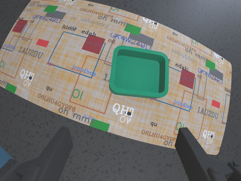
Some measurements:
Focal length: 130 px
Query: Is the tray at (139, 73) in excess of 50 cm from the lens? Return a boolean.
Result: false
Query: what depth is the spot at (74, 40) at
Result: 22.6 cm
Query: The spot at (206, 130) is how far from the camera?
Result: 22.9 cm
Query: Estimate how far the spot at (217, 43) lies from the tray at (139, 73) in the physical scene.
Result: 23.6 cm
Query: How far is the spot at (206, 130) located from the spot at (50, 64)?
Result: 32.9 cm
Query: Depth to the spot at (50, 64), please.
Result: 21.5 cm
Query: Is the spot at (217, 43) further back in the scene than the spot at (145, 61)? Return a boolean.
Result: true
